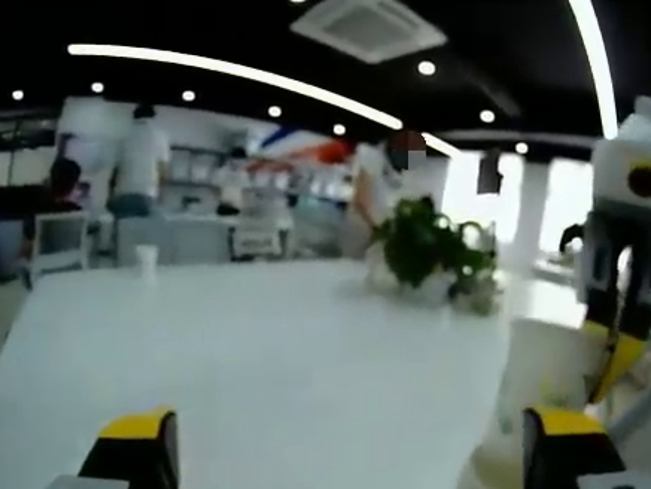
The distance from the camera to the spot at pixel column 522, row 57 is 238.6 cm.
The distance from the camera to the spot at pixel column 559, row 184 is 402.8 cm.
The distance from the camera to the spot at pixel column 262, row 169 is 525.2 cm.
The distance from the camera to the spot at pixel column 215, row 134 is 482.6 cm.
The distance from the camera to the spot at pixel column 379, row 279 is 105.5 cm.
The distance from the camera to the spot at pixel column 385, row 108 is 474.2 cm.
